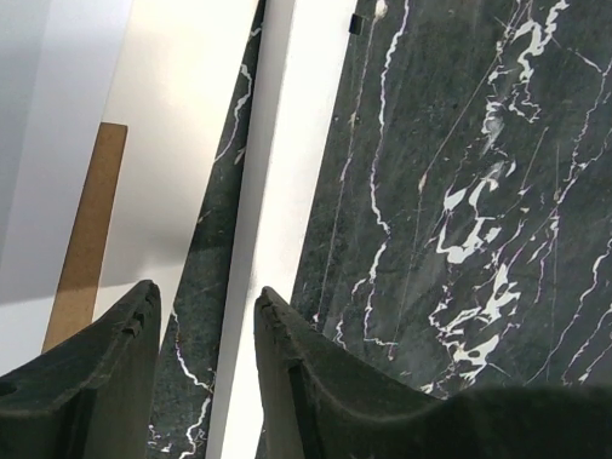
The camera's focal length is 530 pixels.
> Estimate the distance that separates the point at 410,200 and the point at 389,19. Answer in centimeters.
6.6 cm
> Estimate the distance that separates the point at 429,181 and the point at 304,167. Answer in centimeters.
5.5 cm
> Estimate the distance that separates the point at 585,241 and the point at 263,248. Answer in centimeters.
17.1 cm
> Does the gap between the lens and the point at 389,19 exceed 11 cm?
yes
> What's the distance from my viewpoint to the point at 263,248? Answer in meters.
0.159 m
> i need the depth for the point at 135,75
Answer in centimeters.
11.3 cm
